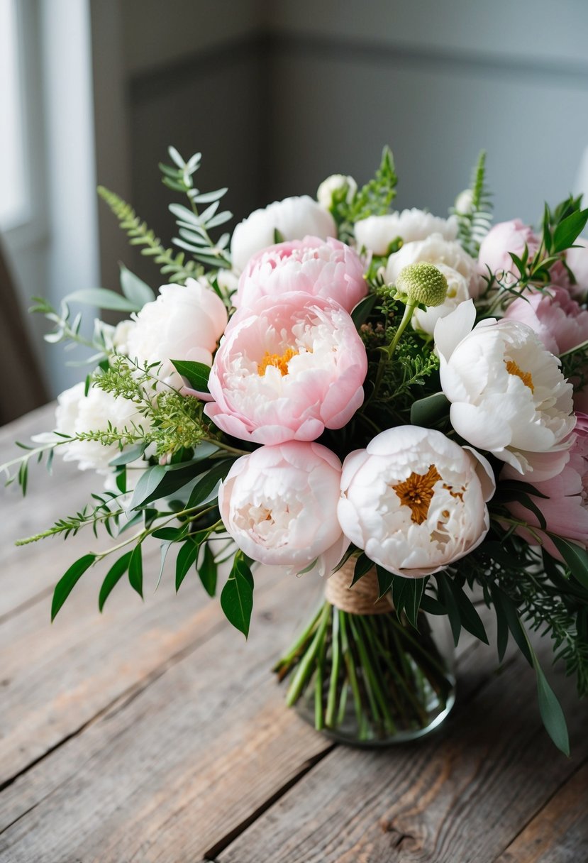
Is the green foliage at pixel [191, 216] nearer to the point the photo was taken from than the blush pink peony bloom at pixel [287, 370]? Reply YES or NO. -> NO
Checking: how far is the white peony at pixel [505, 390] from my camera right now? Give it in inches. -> 32.5
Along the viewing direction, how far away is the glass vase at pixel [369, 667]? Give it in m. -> 1.053
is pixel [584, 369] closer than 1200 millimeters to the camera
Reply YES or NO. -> YES
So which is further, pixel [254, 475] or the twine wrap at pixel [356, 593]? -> twine wrap at pixel [356, 593]
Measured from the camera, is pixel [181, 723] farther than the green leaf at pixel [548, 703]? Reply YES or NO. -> YES
